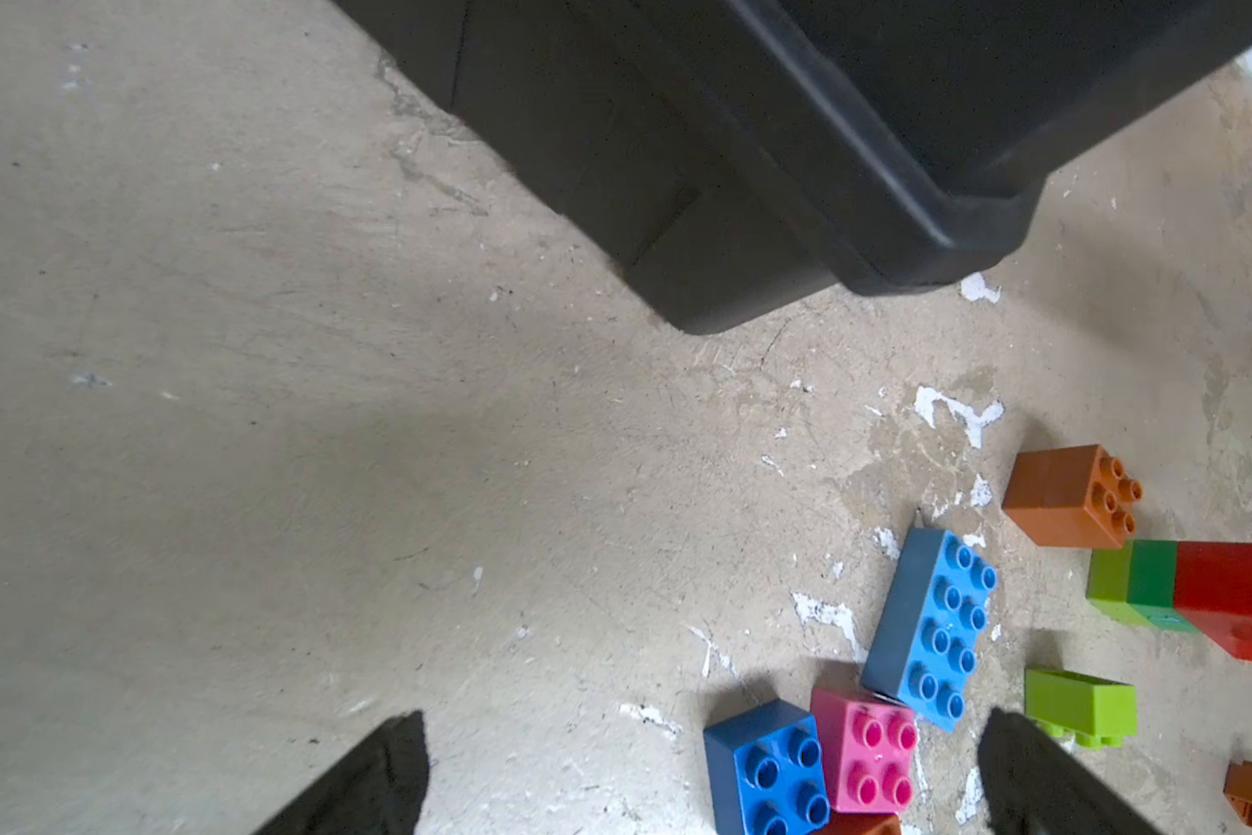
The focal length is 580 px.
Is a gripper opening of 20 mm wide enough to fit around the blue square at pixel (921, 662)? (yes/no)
no
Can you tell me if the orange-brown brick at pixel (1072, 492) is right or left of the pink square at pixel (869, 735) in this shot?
right
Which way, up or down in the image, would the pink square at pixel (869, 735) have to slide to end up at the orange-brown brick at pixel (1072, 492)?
up
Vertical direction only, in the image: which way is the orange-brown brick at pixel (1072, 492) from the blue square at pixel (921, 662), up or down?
up
